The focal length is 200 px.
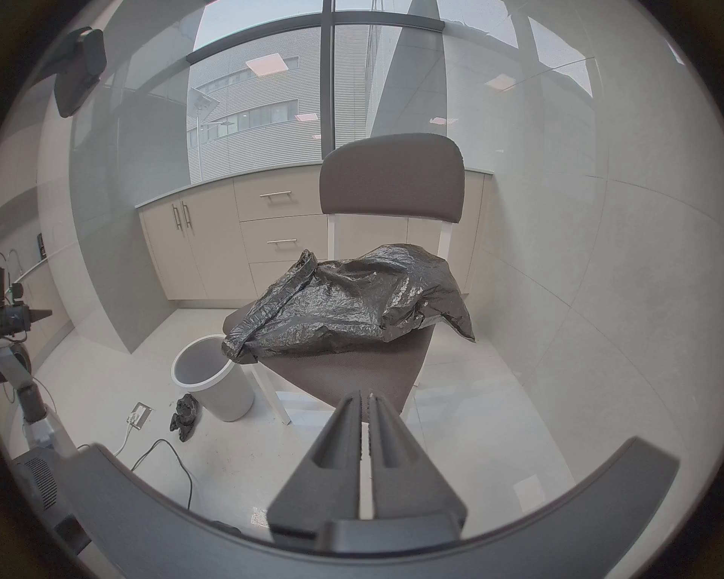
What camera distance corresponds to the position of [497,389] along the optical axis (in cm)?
63.8

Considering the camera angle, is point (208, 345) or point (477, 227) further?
point (477, 227)

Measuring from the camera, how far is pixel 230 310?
115.3cm

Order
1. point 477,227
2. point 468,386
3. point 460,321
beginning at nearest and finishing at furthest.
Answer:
point 460,321 < point 468,386 < point 477,227

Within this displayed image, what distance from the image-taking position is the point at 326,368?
0.772 ft

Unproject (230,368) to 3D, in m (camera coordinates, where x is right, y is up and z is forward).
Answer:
(-0.383, -0.229, 0.479)

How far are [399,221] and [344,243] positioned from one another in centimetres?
28.4

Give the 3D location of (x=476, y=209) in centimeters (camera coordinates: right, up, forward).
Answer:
(55.8, 39.4, 83.7)

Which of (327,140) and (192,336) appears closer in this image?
(192,336)

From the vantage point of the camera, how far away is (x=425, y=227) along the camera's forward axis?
879mm

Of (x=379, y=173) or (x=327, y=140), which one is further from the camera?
(x=327, y=140)

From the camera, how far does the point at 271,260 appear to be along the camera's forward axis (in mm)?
951

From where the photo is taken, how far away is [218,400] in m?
0.460

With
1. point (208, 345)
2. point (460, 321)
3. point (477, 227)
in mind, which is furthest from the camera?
point (477, 227)

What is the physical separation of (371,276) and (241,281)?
3.203ft

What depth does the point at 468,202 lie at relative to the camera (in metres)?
0.823

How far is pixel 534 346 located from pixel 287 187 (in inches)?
48.20

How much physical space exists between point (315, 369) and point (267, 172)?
2.897ft

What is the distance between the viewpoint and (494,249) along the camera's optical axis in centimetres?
82.0

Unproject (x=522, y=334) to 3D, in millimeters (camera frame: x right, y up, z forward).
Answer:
(664, -184, 662)

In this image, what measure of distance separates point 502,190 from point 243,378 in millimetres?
1283

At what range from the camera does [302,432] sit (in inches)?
20.91

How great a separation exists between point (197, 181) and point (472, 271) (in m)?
2.098
